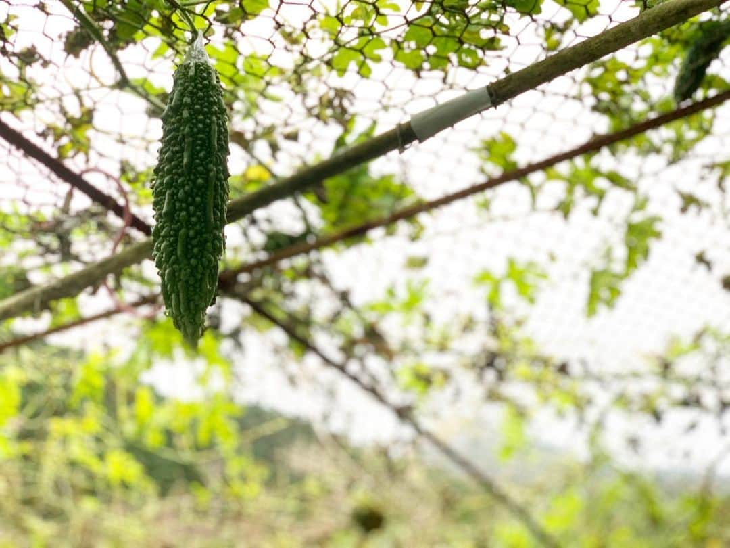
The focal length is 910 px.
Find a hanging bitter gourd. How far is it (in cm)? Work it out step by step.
Pixel: (191, 192)
Endpoints: (187, 339), (198, 34)
Span in the image = √((198 - 187)² + (339 - 34)²) = 305 px
True span ≈ 25.8 cm
Distance from the camera = focal length · true span / span in the image = 910 · 25.8 / 305 = 77.0 cm
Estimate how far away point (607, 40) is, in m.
0.84
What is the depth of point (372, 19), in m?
0.96
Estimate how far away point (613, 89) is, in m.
1.13
